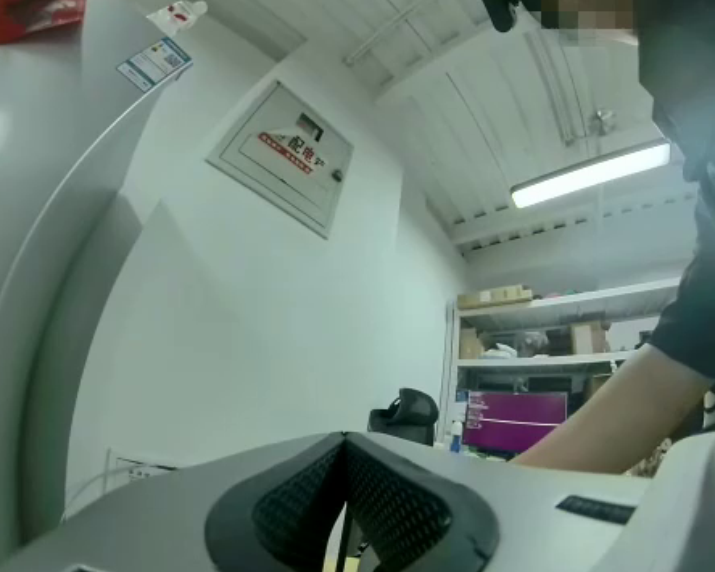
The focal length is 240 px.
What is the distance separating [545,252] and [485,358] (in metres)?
1.45

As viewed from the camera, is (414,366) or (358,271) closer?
(358,271)

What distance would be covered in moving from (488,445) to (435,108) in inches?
88.81

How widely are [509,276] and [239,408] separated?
278.2 centimetres

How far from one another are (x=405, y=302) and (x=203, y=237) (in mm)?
1268

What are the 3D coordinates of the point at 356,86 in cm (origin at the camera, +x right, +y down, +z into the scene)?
(0.6, -126.3, 131.6)

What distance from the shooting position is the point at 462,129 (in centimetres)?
161.3

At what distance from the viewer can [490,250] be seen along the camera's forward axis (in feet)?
8.87

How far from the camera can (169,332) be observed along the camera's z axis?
0.47 m

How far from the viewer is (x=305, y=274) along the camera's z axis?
78.8 centimetres

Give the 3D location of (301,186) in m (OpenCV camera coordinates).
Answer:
(-0.198, -0.365, 0.842)

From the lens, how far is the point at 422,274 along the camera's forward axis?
1855 millimetres

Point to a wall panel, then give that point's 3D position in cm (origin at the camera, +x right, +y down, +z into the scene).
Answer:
(287, 152), at (-25.1, -49.5, 82.0)

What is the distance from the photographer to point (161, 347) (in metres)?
0.45

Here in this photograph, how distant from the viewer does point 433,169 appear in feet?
6.57

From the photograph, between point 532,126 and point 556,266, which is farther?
point 556,266

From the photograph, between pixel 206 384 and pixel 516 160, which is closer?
pixel 206 384

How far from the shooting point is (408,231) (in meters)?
1.81
